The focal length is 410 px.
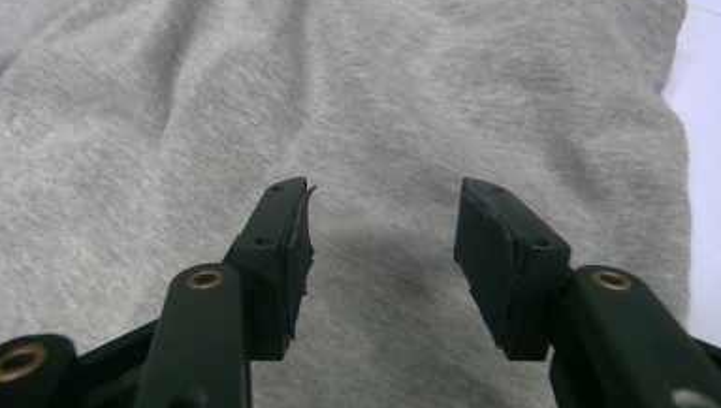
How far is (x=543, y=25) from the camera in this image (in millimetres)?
164

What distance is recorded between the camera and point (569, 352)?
6.7cm

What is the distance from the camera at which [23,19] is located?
200 mm

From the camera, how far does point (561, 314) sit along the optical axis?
6.9cm

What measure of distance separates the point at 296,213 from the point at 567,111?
115 mm

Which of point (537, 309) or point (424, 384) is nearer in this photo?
point (537, 309)

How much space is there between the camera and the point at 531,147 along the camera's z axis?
0.150 meters

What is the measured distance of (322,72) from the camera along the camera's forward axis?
16.6 centimetres

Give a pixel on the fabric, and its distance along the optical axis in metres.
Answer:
(377,87), 0.159 metres

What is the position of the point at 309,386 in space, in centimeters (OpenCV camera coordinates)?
(-1.5, 5.3, 11.8)

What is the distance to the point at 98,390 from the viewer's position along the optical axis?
0.198ft

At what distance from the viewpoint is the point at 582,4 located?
0.163 m

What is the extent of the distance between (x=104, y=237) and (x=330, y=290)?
8.3cm

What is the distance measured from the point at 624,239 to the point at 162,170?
0.152 m

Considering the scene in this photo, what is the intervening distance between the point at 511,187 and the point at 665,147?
0.181ft

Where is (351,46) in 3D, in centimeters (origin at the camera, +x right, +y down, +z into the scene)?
(-0.4, -6.6, 17.1)

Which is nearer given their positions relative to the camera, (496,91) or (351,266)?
(351,266)

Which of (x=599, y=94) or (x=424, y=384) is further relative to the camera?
(x=599, y=94)
